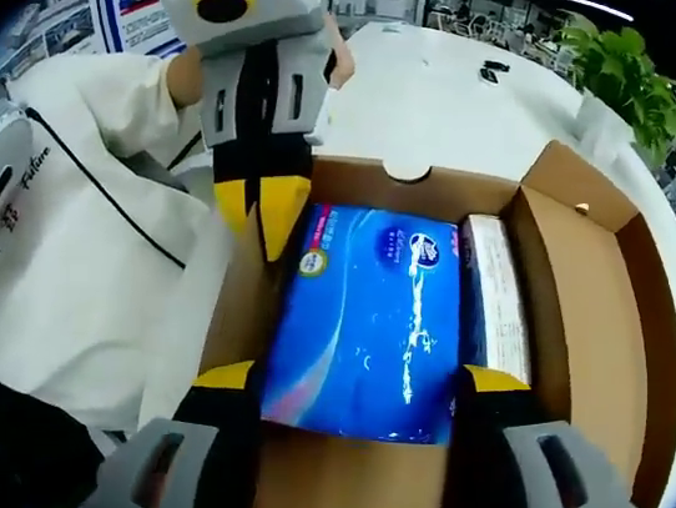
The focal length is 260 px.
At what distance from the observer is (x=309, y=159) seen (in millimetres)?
132

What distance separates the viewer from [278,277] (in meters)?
0.161

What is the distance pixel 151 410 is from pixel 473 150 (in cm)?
45.2

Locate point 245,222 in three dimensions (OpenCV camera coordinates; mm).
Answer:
(-46, -15, 123)

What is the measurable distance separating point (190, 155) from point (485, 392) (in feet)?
5.575

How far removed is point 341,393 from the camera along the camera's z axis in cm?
10.8

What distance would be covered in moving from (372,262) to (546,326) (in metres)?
0.103

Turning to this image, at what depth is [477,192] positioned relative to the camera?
146mm

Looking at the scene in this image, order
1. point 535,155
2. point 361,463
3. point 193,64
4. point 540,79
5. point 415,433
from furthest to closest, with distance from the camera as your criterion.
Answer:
point 540,79
point 535,155
point 193,64
point 361,463
point 415,433

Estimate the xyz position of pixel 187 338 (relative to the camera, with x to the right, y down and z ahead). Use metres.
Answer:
(-0.121, 0.068, 0.178)

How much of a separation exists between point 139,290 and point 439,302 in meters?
0.248

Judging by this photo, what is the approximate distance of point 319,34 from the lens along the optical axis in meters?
0.104

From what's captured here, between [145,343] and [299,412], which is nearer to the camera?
[299,412]

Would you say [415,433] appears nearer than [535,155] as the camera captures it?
Yes

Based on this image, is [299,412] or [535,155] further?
[535,155]

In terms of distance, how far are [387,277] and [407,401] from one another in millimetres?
66

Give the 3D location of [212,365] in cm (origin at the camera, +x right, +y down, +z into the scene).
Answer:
(-5.5, 4.8, 9.8)

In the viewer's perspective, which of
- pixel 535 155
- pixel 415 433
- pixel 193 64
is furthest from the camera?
pixel 535 155

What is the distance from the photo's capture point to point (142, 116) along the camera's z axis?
261mm

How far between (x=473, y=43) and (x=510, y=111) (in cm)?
97.6

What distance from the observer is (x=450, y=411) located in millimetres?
103

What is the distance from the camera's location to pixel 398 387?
110 mm

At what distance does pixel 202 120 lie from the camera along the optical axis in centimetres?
12.5
